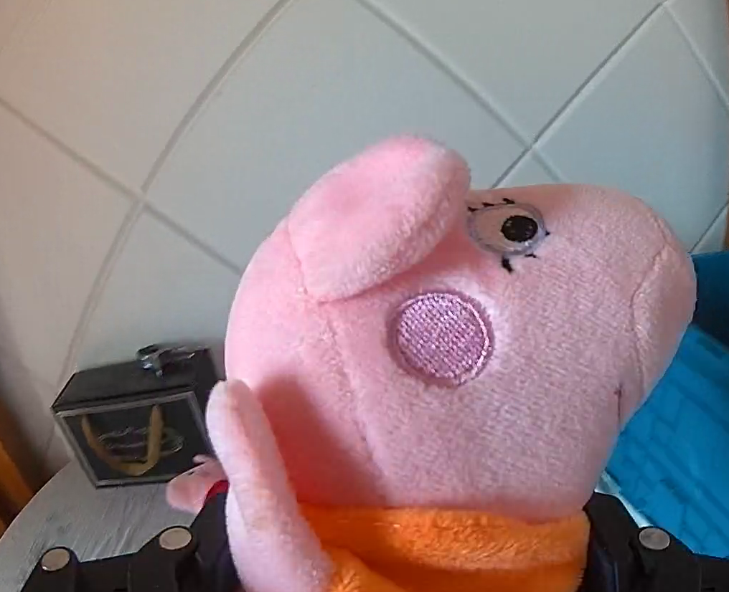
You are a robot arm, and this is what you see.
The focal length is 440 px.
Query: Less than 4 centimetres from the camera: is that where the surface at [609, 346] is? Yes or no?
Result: no
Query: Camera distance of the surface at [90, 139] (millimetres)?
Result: 529 millimetres
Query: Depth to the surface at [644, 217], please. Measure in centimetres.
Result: 8 centimetres
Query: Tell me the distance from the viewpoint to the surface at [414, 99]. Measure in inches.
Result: 22 inches
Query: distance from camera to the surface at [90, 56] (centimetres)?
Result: 48 centimetres
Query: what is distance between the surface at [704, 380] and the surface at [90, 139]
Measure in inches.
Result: 31 inches
